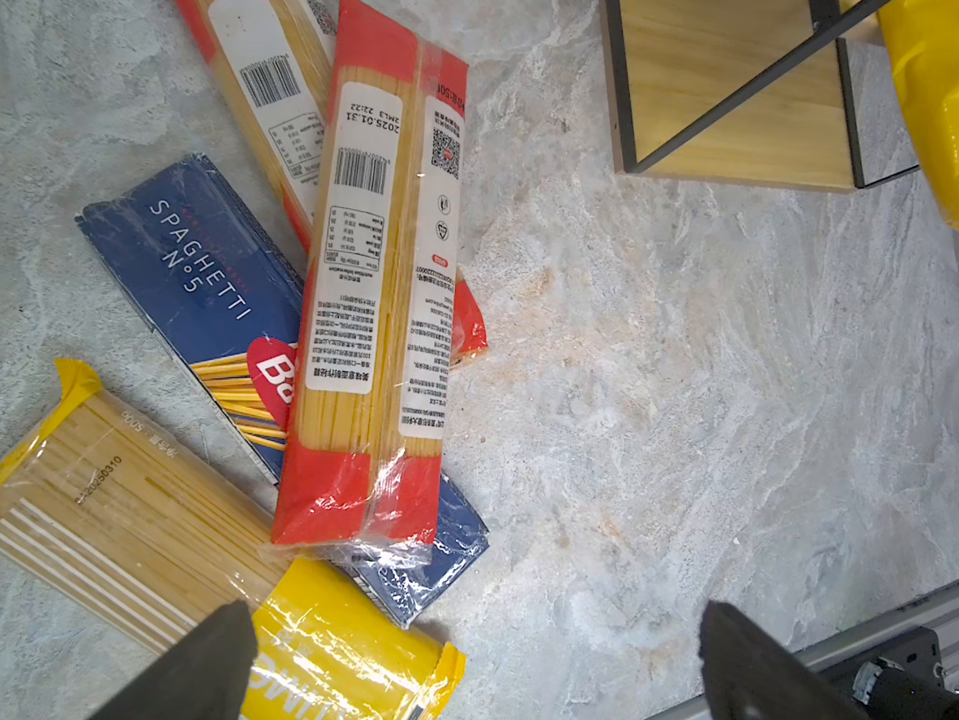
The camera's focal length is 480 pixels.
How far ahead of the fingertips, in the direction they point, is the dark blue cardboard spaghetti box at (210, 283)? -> 17.6 centimeters.
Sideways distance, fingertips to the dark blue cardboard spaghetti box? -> It comes to 14.3 centimeters to the left.
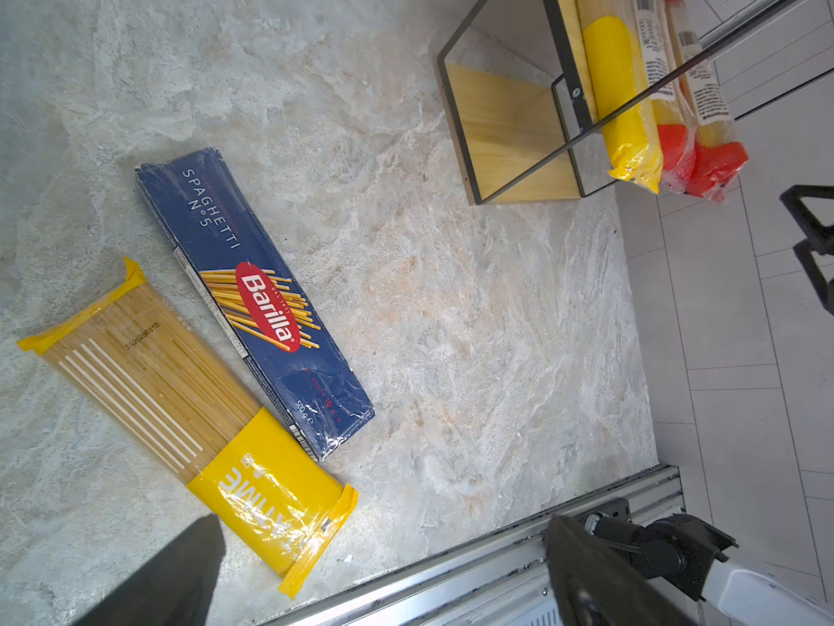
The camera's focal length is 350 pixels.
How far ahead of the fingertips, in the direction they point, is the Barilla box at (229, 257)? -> 22.7 centimeters.
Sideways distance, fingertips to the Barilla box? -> It comes to 13.4 centimeters to the left.
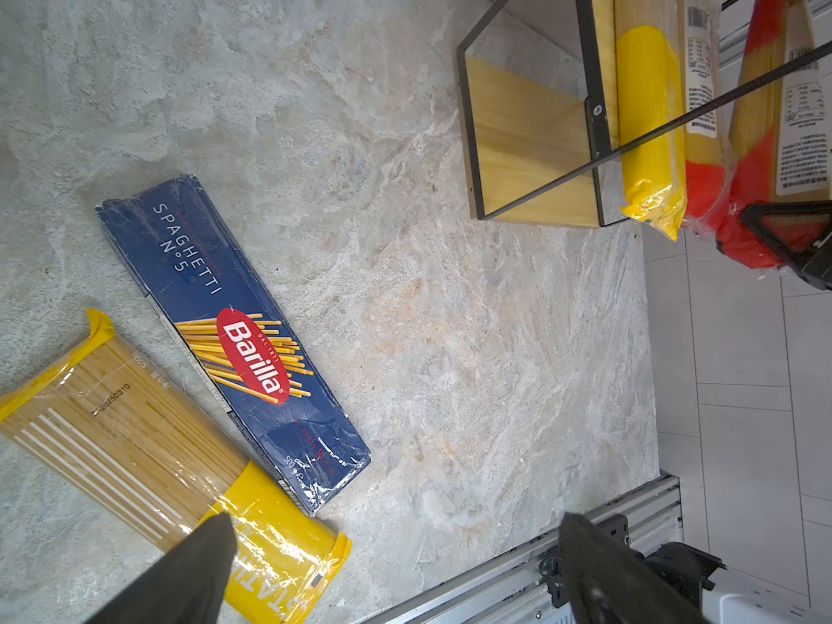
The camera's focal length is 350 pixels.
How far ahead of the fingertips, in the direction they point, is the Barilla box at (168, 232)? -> 19.5 centimeters.
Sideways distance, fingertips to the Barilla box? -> It comes to 17.0 centimeters to the left.
